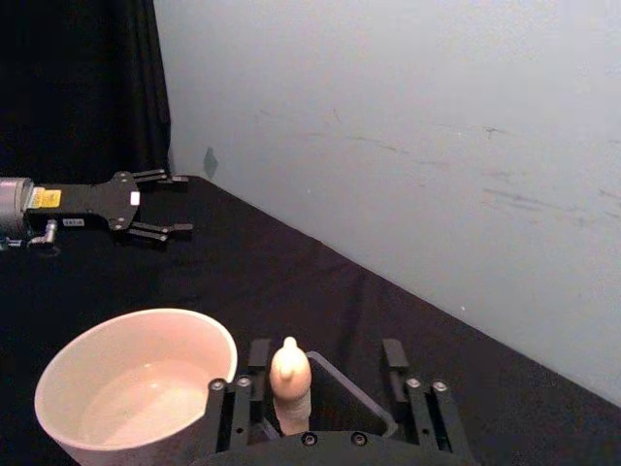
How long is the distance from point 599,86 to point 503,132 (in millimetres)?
81

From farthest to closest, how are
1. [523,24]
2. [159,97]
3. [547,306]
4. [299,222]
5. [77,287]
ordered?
[159,97] > [299,222] > [77,287] > [547,306] > [523,24]

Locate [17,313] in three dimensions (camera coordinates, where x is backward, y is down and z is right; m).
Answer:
(-0.429, 0.091, -0.329)

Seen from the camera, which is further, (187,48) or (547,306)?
(187,48)

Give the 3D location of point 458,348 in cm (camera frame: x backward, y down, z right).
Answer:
(-40.6, 12.3, 16.0)

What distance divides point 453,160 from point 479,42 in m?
0.12

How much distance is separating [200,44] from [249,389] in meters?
0.80

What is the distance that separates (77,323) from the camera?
16.41 inches

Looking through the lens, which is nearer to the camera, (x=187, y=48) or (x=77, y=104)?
(x=187, y=48)

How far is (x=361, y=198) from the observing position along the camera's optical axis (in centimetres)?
53.8

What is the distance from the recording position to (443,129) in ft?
1.37

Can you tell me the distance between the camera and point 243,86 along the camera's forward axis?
0.69 m

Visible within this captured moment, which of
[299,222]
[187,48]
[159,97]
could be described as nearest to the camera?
[299,222]

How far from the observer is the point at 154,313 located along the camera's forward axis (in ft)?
1.07

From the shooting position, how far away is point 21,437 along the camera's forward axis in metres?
0.30

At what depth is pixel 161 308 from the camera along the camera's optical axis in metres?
0.45

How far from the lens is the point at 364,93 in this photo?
19.22 inches

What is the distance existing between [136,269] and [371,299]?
0.32 m

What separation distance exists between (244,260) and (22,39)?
68.8 cm

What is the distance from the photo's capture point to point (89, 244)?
0.58 meters

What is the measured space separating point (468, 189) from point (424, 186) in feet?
0.18

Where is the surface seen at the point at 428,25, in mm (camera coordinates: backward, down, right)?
(-401, -220, 127)

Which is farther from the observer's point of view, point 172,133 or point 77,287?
point 172,133
